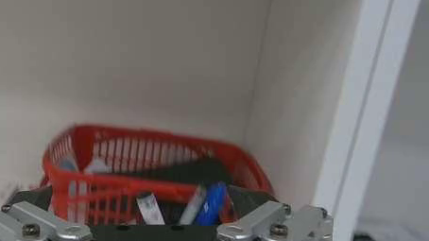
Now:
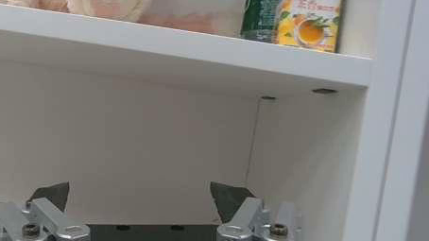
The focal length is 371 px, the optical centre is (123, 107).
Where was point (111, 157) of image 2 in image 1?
[131, 54]
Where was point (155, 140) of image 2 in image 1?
[172, 36]
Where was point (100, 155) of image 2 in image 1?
[121, 53]
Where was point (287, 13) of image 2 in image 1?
out of view
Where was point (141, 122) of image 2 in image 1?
[158, 19]
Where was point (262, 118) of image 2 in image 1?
[273, 9]
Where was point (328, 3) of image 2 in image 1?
out of view
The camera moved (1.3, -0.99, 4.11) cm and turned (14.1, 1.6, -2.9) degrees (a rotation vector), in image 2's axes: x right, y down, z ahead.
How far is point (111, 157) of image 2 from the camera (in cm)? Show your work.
In image 1: (131, 54)
Lens distortion: small
With the camera's turn undone = (131, 54) rotated by (-14.1, -1.6, 2.9) degrees = (121, 146)
Shift in y = 146 - 157 = -11 px
Pixels from centre = 146 - 107 = 39 px
Depth = (focal length * move down - pixels from centre * move ahead) / shift = (371 * (-0.99) - 39 * 4.11) / (-11) = (-367.29 - 160.29) / (-11) = -527.58 / (-11) = 48.0 cm
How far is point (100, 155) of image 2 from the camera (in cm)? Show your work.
In image 1: (121, 53)
Lens distortion: small
With the camera's turn undone = (121, 53) rotated by (-14.1, -1.6, 2.9) degrees = (111, 144)
Shift in x = 111 - 100 = 11 px
Pixels from centre = 111 - 123 = -12 px
Depth = (focal length * move right - pixels from centre * move ahead) / shift = (371 * 1.3 - (-12) * 4.11) / 11 = (482.3 - (-49.32)) / 11 = 531.62 / 11 = 48.3 cm
